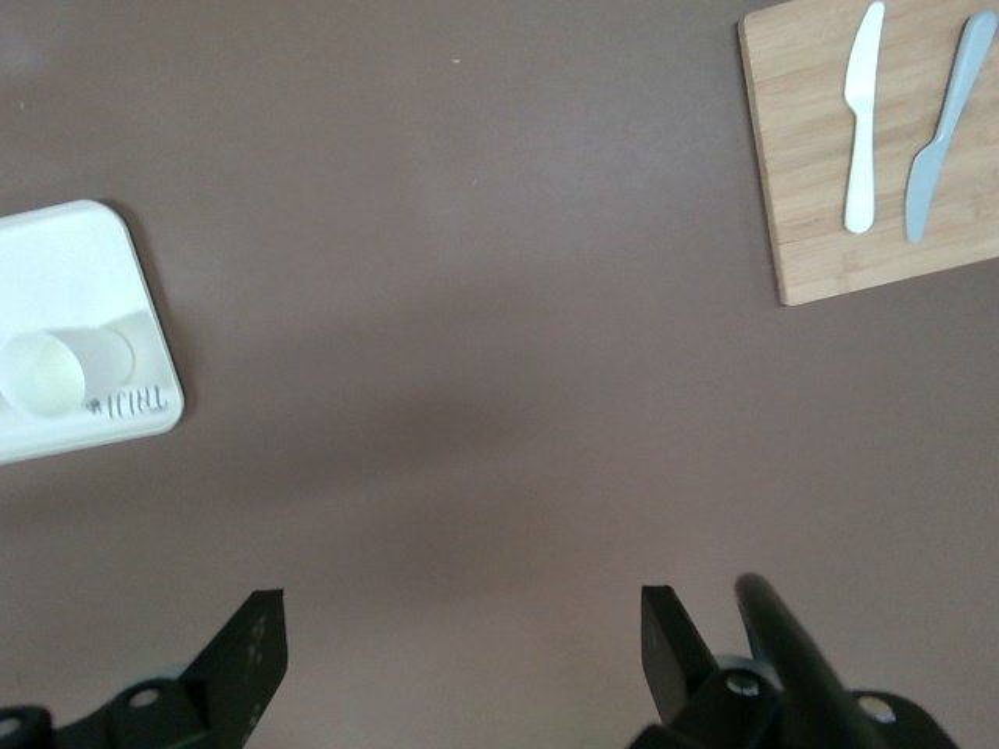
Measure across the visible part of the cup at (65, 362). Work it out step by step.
Real span ≈ 7.1 cm
Edges: (63, 329), (70, 412)
Span in the image = √((70 − 63)² + (412 − 329)²) = 83 px
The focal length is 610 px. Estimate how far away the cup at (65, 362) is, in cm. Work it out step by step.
Distance = focal length × real span / span in the image = 610 × 7.1 / 83 = 52.2 cm
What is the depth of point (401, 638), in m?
0.640
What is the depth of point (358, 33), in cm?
49.8
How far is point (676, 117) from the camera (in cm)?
50.4
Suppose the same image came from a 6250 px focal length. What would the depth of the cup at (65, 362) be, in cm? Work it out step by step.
Distance = focal length × real span / span in the image = 6250 × 7.1 / 83 = 534.6 cm
